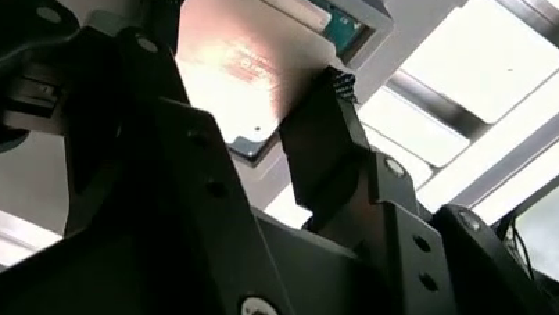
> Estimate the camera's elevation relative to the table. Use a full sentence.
The lens's height over the table is 14.2 centimeters.
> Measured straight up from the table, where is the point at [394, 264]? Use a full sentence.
Relative to the table, the height of the point at [394, 264] is 8.5 centimeters.
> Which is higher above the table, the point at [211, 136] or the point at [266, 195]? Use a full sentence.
The one that's higher is the point at [211, 136].
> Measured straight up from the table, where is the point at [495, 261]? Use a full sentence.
The point at [495, 261] is 7.5 centimeters above the table.
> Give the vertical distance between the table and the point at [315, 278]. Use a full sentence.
Measured up from the table, the point at [315, 278] is at 8.8 centimeters.
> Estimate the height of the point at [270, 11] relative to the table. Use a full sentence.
Measured up from the table, the point at [270, 11] is at 1.6 centimeters.
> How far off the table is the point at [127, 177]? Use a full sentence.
Relative to the table, the height of the point at [127, 177] is 7.7 centimeters.
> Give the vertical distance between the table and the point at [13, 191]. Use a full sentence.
The point at [13, 191] is 0.0 centimeters above the table.
